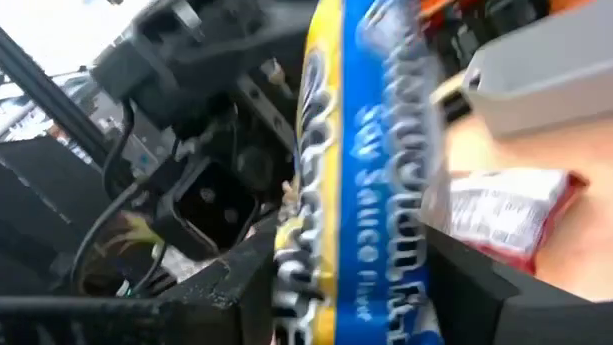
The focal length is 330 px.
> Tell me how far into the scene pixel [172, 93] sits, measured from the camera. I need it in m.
0.163
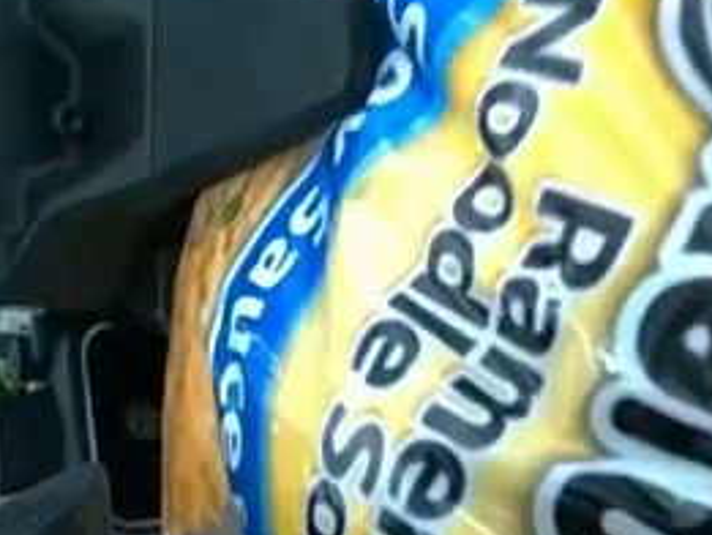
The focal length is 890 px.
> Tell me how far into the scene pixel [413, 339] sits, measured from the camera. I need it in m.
0.076
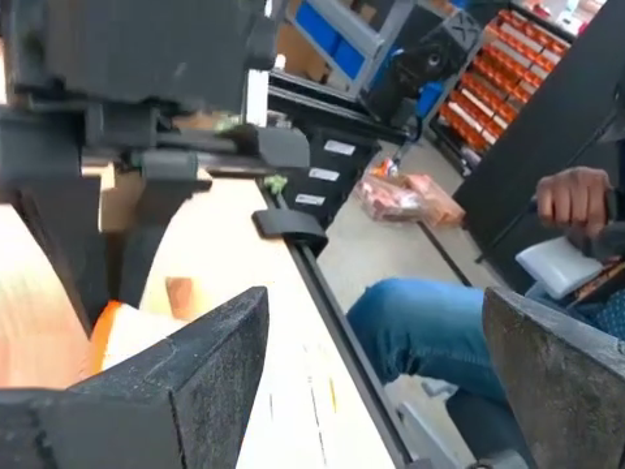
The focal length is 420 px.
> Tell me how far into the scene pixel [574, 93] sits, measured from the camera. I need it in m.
2.067
